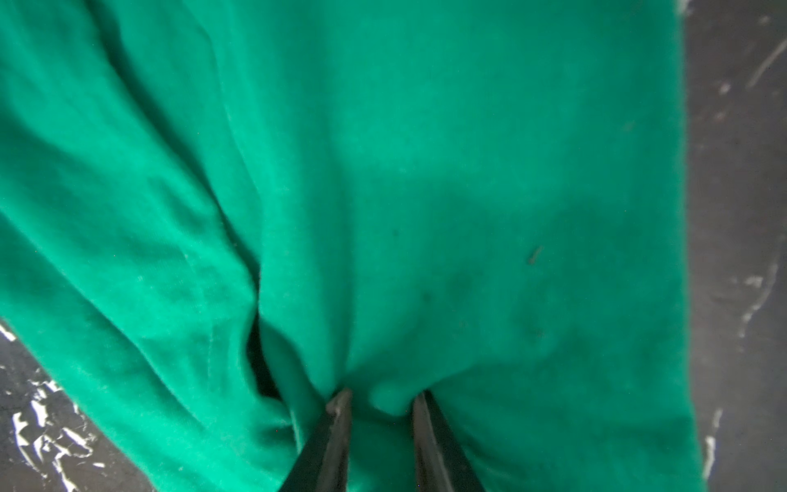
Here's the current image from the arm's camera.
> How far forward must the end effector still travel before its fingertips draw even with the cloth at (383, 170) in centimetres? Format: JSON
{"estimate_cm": 1.5}
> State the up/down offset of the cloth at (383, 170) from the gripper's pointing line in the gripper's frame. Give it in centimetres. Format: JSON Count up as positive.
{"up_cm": 7.2}
